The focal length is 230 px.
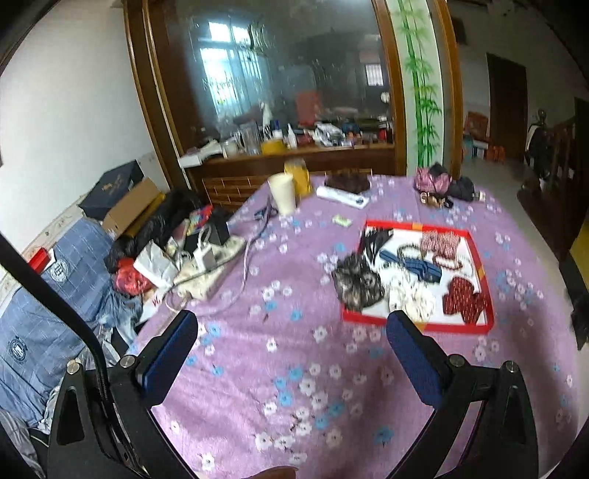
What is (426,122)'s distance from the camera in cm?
76.7

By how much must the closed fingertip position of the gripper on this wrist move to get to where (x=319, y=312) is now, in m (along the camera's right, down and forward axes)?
(0.045, 0.076, 0.238)

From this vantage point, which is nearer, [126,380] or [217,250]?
[126,380]

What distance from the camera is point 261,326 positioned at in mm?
366

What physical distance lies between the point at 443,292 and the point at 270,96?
112.7 centimetres

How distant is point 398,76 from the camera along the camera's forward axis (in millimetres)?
596

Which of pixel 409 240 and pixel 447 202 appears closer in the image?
pixel 409 240

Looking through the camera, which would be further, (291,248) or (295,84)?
(295,84)

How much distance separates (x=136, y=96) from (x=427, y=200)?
1.85 m

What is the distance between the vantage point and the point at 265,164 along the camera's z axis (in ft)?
3.23

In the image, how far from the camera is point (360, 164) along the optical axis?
34.64 inches

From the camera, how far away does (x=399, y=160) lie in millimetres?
818

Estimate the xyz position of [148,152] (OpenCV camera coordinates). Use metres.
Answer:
(-1.089, -0.714, 1.351)

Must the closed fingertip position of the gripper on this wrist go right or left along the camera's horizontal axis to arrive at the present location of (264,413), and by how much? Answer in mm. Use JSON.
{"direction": "left", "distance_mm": 38}

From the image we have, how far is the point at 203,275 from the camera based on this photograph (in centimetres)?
44.5

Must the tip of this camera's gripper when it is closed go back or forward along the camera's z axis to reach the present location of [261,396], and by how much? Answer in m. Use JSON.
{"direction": "forward", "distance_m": 0.135}

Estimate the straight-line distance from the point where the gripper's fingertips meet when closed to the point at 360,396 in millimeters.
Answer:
217

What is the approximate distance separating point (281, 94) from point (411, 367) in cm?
119.1

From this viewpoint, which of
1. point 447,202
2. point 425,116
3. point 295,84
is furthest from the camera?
point 295,84

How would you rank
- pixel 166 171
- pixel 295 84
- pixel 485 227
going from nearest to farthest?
1. pixel 485 227
2. pixel 295 84
3. pixel 166 171

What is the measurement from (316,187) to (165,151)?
3.819 ft

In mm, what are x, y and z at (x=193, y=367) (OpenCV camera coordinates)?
(-165, 201, 313)

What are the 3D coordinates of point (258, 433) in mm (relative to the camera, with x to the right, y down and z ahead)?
(-45, 244, 219)

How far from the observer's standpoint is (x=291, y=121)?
102.0 cm

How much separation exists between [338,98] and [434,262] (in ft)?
2.82

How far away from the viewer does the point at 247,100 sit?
102.7cm

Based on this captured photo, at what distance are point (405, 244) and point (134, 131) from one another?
1.76 m
